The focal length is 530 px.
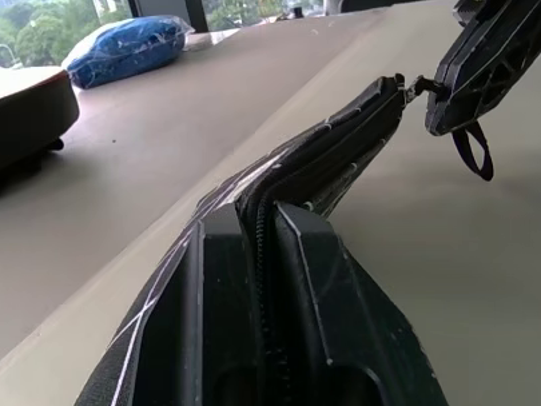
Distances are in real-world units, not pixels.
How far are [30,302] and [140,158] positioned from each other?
0.554 feet

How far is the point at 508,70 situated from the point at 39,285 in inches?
9.48

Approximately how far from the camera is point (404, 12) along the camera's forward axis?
0.644 metres

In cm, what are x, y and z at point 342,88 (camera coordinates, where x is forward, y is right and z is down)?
(44.3, 5.8, -9.4)

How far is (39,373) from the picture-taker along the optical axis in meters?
0.208

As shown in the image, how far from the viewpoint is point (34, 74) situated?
0.419 m

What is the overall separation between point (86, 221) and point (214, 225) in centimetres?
26.4

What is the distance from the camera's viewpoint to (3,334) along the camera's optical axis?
234 mm

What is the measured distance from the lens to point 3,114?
1.189 feet

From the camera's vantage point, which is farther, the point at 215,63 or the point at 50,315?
the point at 215,63

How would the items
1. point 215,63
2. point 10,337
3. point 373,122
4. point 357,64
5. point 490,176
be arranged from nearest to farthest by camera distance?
point 373,122, point 10,337, point 490,176, point 357,64, point 215,63

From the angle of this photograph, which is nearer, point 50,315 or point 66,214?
point 50,315

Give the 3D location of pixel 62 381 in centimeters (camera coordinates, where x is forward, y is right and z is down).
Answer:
(20.2, -8.2, 7.1)

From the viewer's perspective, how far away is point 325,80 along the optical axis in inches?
18.58

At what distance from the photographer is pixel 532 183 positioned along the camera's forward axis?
25.5 centimetres

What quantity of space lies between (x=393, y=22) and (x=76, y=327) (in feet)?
1.685

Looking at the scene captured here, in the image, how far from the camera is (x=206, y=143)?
0.396 meters

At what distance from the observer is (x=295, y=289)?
0.072m

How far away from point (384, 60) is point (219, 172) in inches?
8.77

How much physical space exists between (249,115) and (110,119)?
0.519 feet

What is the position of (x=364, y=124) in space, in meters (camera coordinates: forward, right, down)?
(0.157, 0.026, -0.023)

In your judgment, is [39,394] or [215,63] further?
[215,63]

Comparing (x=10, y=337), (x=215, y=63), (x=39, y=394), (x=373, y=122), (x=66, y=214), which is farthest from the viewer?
(x=215, y=63)
